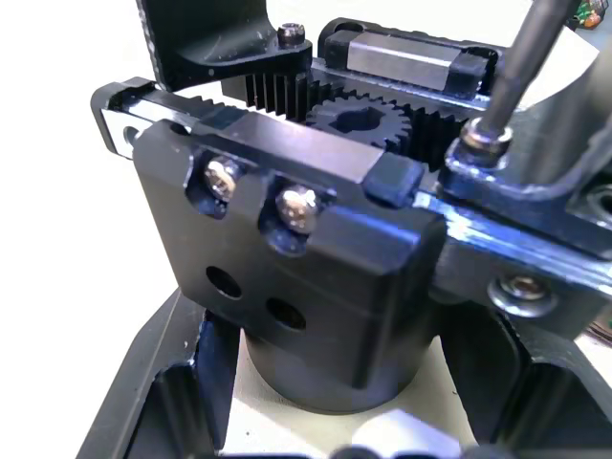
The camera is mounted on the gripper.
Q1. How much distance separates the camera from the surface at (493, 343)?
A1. 6.6 cm

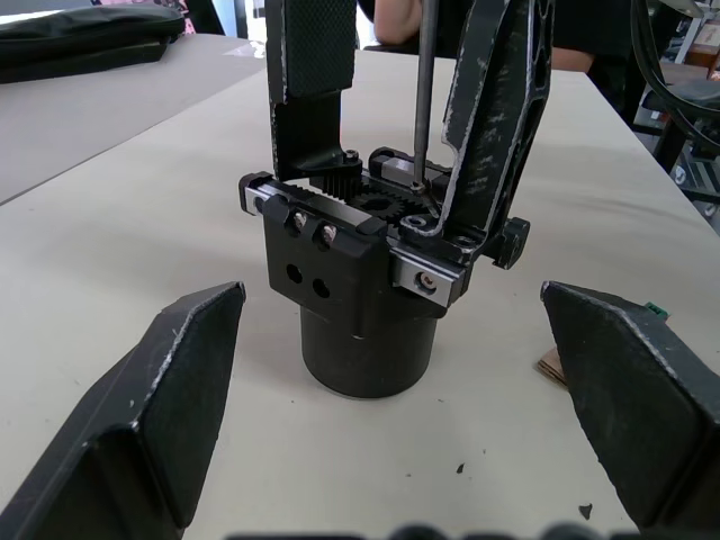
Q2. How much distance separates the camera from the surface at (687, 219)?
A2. 25.5 cm

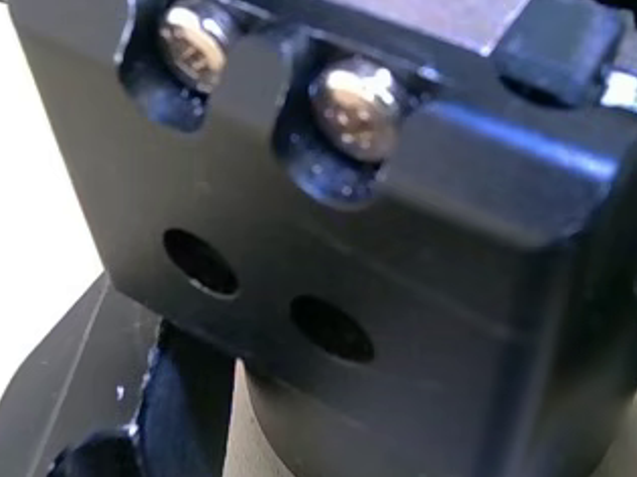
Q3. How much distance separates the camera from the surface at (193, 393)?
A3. 7.3 cm

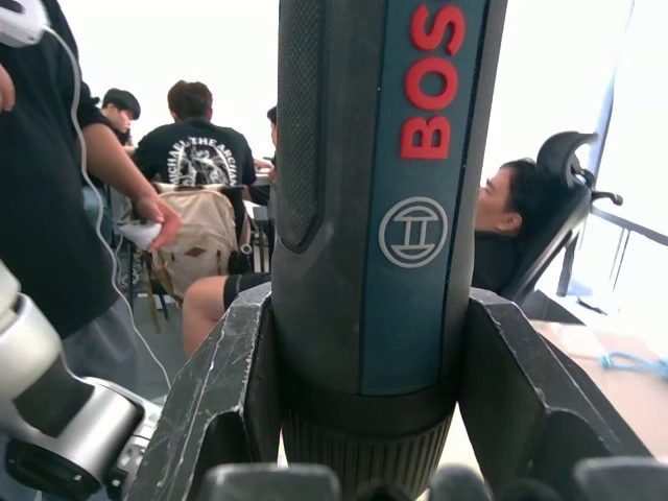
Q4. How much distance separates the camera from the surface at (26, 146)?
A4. 53.1 cm

